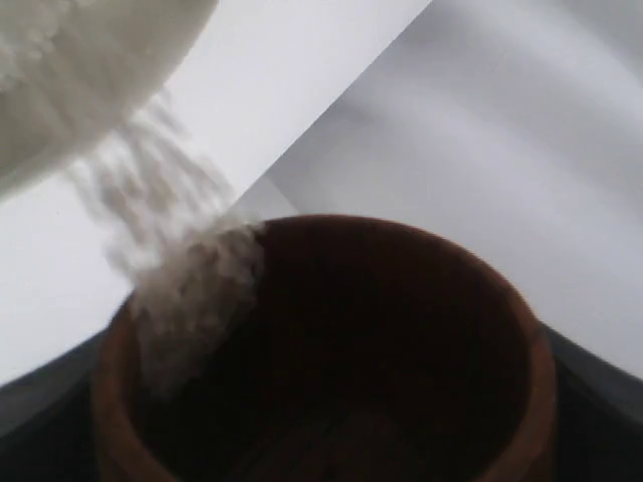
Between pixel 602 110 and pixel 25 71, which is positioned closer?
pixel 25 71

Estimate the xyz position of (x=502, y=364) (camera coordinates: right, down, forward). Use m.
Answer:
(0.034, 0.027, 0.093)

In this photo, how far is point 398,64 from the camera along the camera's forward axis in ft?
1.880

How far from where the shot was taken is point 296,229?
0.376ft

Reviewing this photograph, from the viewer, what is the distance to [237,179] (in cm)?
41.4

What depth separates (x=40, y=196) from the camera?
0.223 metres

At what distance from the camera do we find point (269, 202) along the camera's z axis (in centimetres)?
52.4

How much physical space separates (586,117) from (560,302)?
0.201 metres

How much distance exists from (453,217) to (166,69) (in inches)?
17.32

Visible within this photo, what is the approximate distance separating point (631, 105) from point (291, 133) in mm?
372

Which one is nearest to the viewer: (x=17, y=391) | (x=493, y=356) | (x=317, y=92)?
(x=17, y=391)

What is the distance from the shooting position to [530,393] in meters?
0.075

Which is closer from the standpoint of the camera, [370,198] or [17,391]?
[17,391]

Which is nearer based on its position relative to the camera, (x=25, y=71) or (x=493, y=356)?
(x=493, y=356)

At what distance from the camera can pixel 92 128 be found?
130 mm

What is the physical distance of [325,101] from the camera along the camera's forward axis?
17.64 inches

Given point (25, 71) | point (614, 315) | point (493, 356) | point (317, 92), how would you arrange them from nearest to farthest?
point (493, 356)
point (25, 71)
point (317, 92)
point (614, 315)

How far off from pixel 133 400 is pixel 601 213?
1.804 ft

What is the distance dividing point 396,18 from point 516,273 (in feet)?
0.931

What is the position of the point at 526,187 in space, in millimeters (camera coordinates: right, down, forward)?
(222, -37, 536)

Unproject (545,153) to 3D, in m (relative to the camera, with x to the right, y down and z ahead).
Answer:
(0.242, -0.074, 0.539)

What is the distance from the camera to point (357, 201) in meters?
0.545

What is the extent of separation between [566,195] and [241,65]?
401 millimetres
